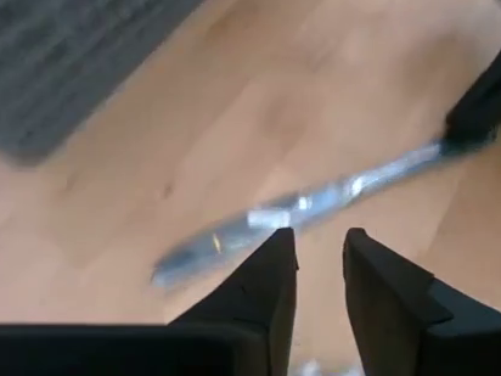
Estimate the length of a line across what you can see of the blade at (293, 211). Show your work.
Physical span ≈ 18.4 cm
Opposite edges: (154, 273), (450, 142)
Span in pixels = √((450 − 154)² + (273 − 142)²) = 324 px
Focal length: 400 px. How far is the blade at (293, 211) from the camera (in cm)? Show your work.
Depth = focal length × physical span / span in pixels = 400 × 18.4 / 324 = 22.7 cm
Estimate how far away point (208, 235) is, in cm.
19.9
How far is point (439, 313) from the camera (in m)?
0.06
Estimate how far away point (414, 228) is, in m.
0.21
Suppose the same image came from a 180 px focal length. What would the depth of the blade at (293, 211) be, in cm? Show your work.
Depth = focal length × physical span / span in pixels = 180 × 18.4 / 324 = 10.2 cm
